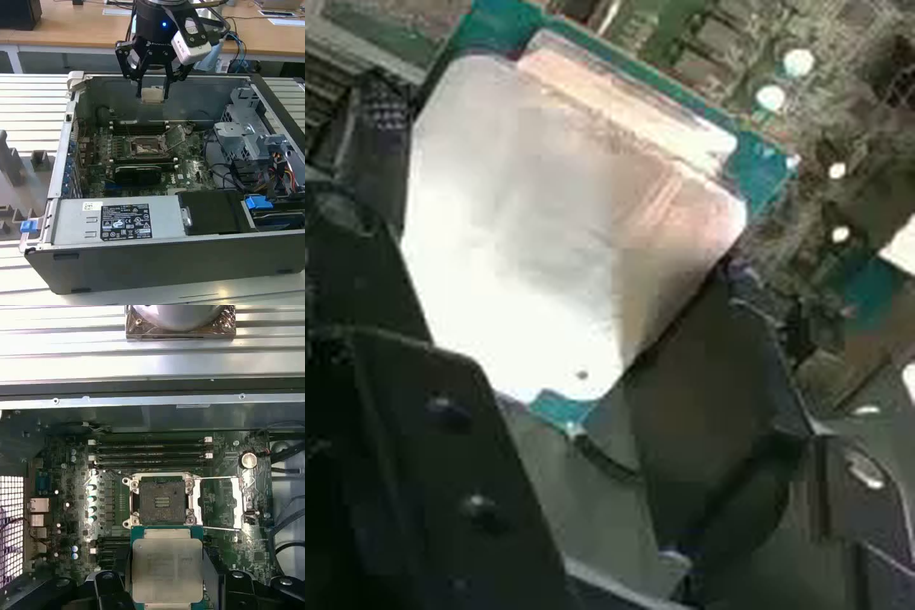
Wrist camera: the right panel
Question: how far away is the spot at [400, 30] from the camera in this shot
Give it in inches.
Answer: 12.1

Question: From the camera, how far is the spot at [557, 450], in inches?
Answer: 13.1

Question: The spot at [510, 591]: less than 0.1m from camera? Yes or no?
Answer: yes

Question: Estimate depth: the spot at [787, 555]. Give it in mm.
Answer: 111

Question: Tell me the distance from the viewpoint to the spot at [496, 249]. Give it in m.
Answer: 0.146

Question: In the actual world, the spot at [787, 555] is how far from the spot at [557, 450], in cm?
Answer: 22.5

